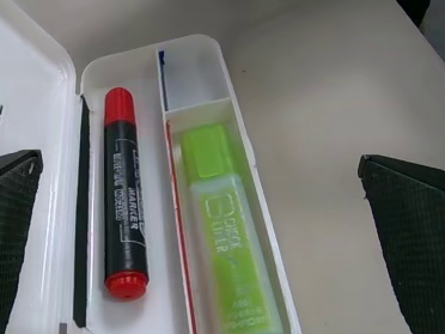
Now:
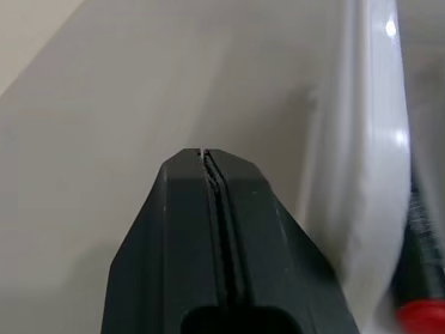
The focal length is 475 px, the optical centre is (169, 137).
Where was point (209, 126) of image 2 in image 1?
hidden
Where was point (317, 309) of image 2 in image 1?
on the gripper
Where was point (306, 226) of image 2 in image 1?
on the gripper
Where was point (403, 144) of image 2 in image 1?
moved
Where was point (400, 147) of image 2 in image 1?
moved
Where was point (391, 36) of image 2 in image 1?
moved
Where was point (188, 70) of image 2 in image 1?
out of view
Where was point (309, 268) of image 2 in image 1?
on the gripper
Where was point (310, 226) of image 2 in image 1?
on the gripper
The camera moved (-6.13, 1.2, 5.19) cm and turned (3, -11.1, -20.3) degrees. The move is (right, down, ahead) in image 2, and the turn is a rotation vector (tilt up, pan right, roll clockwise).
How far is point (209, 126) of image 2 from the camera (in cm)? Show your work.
Match in image 1: hidden, so can't triangulate
Depth by eye ~ 23.8 cm
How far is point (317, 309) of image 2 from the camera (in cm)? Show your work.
Match in image 1: it moves with the camera, so can't triangulate
Depth by eye ~ 6.1 cm
